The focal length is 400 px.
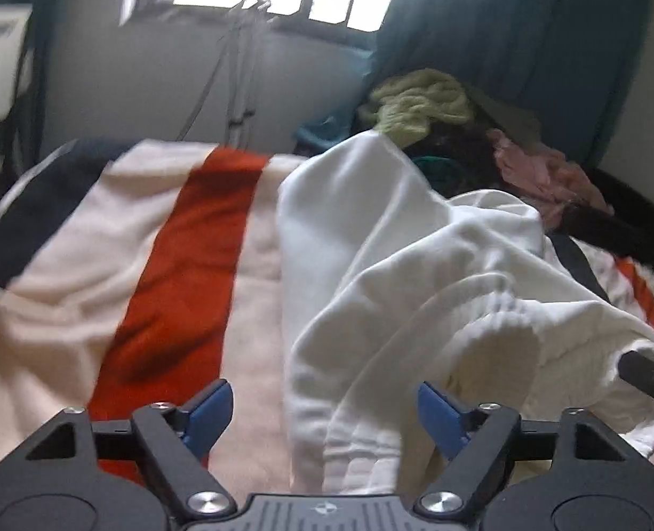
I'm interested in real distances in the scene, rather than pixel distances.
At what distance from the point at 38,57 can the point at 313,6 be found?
1.271 metres

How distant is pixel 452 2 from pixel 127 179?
1562 millimetres

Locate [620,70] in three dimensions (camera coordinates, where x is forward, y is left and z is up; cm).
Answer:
(149.9, -155.3, 107.4)

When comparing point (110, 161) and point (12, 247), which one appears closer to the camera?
point (12, 247)

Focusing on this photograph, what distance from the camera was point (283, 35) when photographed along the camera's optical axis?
1472mm

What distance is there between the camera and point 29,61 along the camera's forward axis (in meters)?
1.209

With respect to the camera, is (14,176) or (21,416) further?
(14,176)

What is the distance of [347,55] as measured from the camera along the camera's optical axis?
1549mm

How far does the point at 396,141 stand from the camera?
1.326 m

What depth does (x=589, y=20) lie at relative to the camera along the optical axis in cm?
137.4

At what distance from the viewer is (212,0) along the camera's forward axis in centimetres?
146.2

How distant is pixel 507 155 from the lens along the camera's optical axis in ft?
4.302

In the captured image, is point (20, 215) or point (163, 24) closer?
point (20, 215)

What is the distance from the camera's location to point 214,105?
154.5 cm

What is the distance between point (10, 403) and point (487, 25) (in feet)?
6.291

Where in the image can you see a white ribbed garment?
[419,283]

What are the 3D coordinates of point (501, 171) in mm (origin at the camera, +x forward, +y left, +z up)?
(1325, -632, 347)

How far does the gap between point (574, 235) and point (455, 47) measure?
0.930 metres
